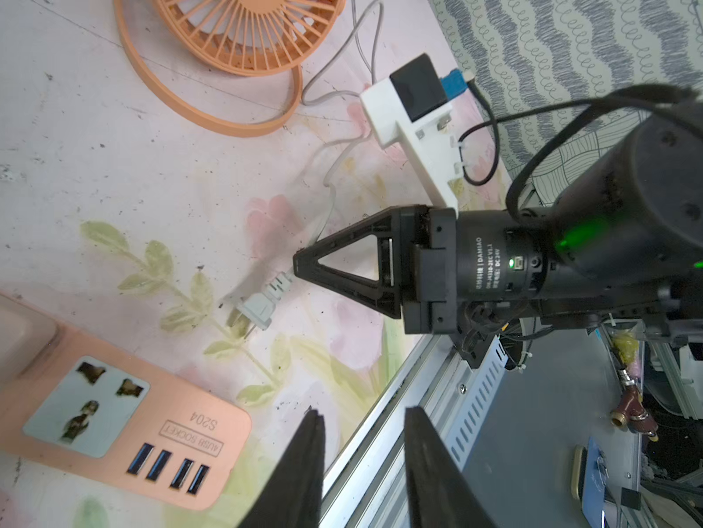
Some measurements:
Query: Now determine: the spot at <564, 447> or the peach-orange power strip near <85, 401>, which is farther from the camera?
Result: The spot at <564, 447>
Query: Depth of the spot at <611, 44> from the viewer? Round it. Don't use digits.
Result: Forty-one centimetres
Query: The spot at <152, 55> is how far from the camera? Round it. Don't use digits.
Result: Twenty-two centimetres
